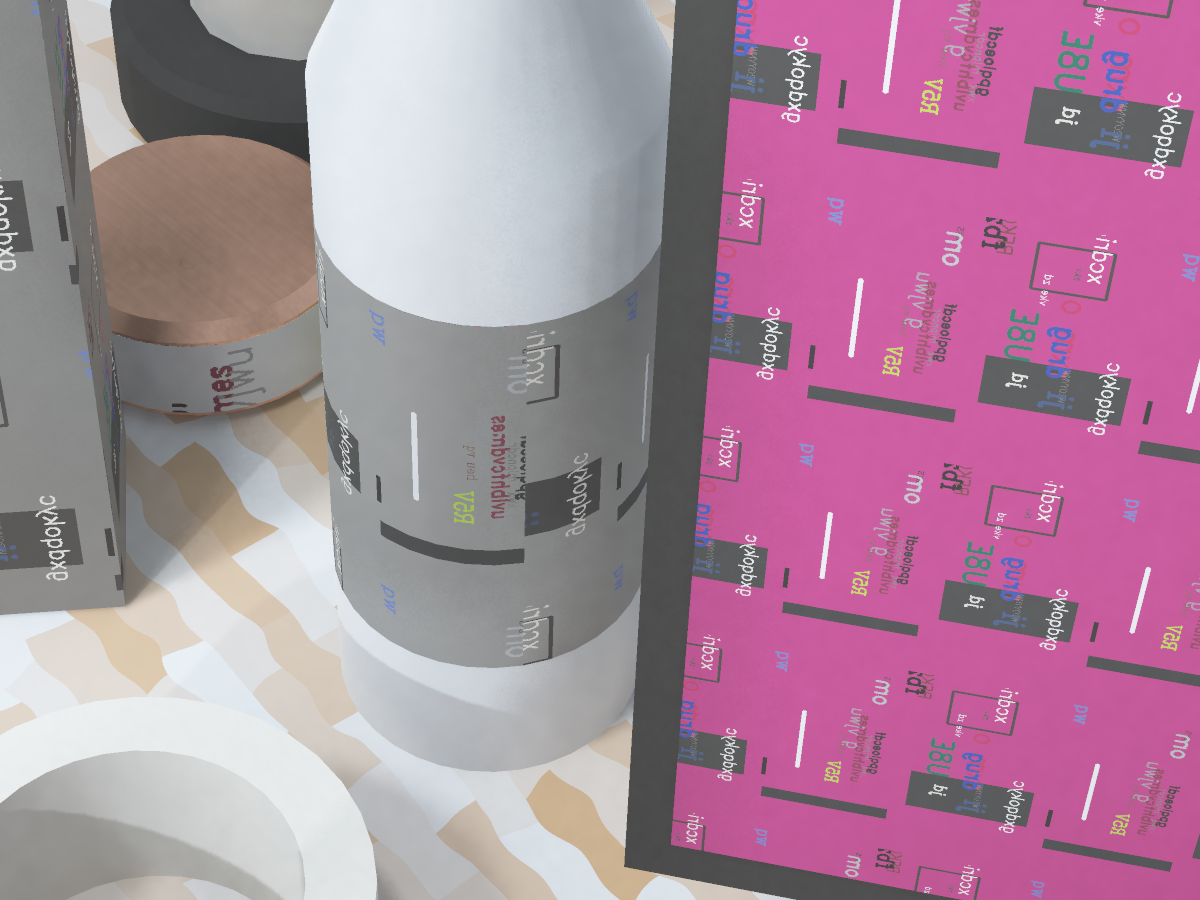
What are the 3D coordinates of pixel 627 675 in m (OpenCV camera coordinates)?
(0.007, 0.056, 0.684)

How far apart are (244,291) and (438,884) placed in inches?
7.04

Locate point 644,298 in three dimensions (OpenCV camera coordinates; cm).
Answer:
(0.9, -3.2, 59.0)

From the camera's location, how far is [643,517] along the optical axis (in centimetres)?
64.9

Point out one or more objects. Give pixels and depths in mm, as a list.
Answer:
- can (209, 273): 747 mm

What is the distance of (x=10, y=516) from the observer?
681mm

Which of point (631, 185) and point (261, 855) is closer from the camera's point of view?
point (631, 185)

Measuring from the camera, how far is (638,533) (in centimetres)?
64.9

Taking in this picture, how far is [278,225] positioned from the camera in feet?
2.496

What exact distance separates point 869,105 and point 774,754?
0.154 m

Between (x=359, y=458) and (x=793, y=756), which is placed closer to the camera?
(x=793, y=756)

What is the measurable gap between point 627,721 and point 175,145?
0.220 meters

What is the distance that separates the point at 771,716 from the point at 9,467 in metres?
0.242

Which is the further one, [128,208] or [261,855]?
[128,208]

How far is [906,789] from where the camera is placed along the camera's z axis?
51.3cm

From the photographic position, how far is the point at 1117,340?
1.393 feet

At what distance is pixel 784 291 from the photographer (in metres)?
0.432

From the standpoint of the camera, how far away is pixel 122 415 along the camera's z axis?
2.435ft
